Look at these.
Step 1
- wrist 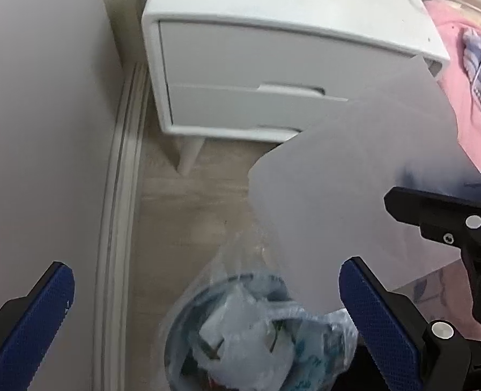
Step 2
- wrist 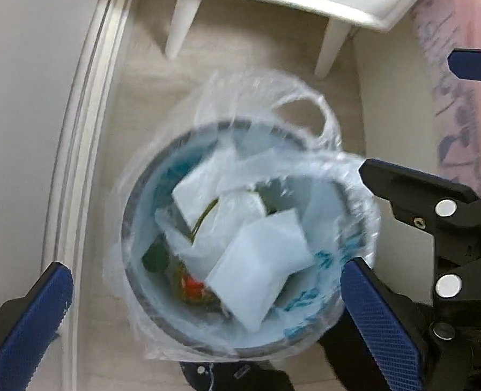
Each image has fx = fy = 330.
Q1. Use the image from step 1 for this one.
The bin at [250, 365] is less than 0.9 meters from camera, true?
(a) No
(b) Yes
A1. (b)

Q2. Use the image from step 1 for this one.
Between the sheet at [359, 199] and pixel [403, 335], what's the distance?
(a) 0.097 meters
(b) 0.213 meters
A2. (a)

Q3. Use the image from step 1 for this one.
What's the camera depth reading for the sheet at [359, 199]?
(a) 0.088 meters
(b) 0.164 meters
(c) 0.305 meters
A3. (b)

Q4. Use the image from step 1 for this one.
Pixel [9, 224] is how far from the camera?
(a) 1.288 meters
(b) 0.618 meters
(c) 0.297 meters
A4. (c)

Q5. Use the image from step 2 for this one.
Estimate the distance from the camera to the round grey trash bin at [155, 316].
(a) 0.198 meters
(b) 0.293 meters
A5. (b)

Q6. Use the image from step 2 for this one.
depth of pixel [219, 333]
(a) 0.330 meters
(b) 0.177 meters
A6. (a)

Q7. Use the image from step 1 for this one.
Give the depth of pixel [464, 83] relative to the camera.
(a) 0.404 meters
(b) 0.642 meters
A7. (a)

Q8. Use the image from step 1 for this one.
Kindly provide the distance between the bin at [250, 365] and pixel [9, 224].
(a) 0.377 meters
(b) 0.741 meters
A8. (a)

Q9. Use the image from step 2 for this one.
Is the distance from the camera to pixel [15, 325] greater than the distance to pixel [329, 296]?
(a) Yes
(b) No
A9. (b)

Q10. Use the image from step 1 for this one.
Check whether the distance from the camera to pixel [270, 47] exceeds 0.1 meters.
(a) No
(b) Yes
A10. (b)

